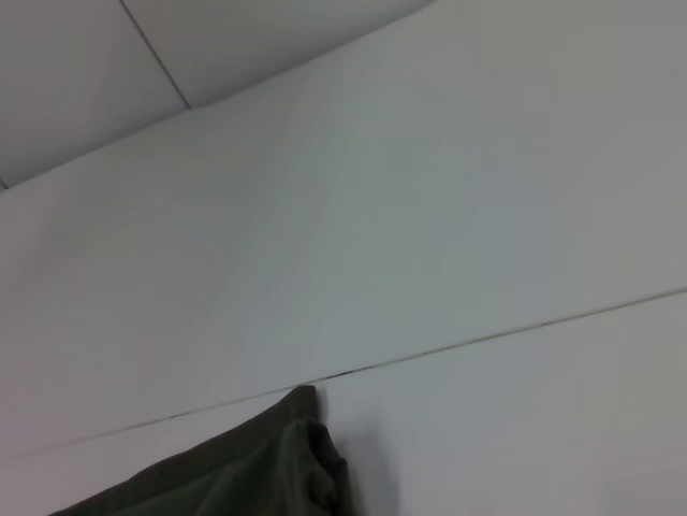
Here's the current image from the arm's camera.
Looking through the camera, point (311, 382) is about 367mm away.
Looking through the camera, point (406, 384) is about 332mm away.
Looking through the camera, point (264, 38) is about 845mm away.
